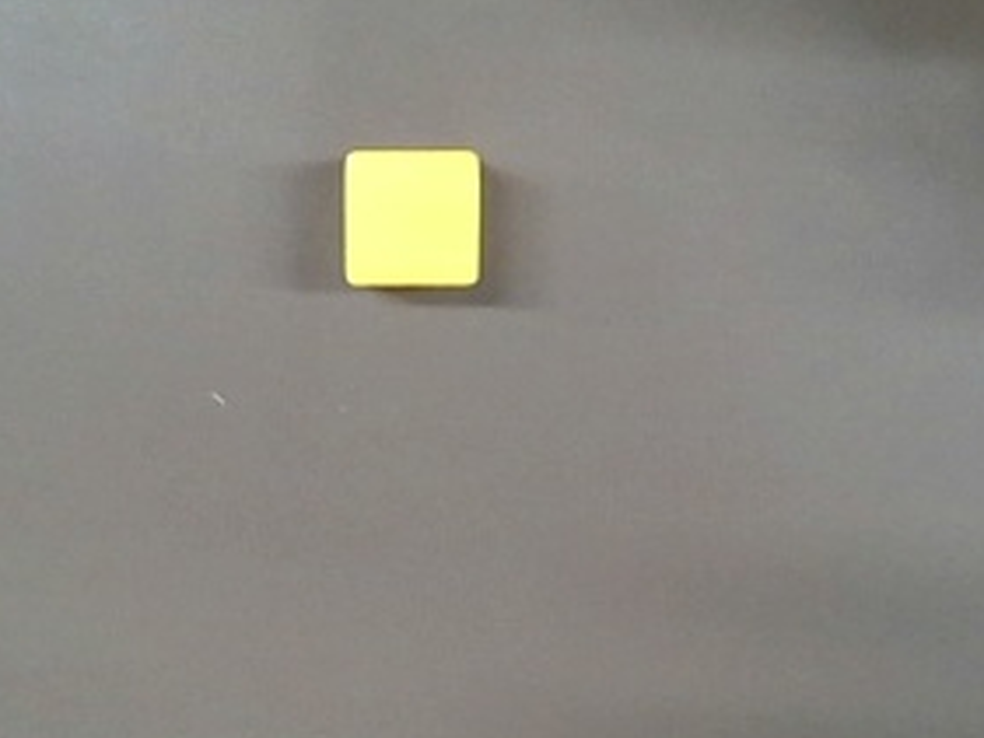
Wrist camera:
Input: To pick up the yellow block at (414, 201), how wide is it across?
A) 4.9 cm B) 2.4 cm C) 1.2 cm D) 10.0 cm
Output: A
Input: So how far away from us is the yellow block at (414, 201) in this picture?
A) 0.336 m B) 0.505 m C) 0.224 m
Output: B
